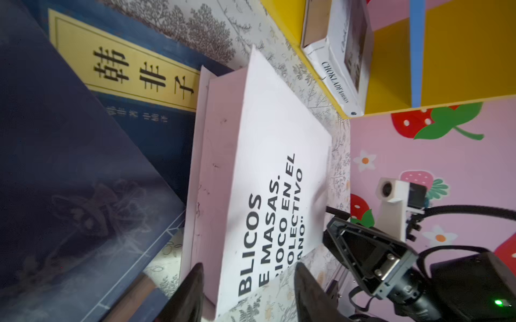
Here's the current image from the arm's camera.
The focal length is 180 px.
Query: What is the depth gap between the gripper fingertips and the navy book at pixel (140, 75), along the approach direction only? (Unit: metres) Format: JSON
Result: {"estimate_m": 0.066}
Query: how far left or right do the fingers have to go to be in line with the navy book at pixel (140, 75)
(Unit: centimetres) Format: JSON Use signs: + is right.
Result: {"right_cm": -6.8}
